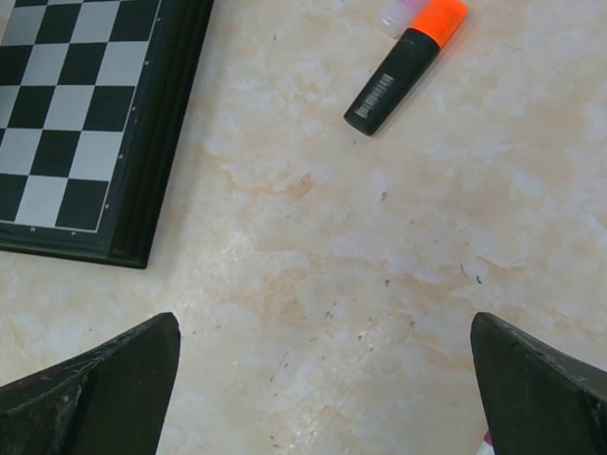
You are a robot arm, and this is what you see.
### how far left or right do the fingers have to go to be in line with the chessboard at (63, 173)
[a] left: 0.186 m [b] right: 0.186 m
a

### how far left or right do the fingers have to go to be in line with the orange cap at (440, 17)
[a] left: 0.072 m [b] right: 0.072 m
b

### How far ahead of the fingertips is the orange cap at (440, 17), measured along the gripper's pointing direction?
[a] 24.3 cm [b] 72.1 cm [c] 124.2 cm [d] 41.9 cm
a

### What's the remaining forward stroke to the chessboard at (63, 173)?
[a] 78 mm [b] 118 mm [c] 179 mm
c

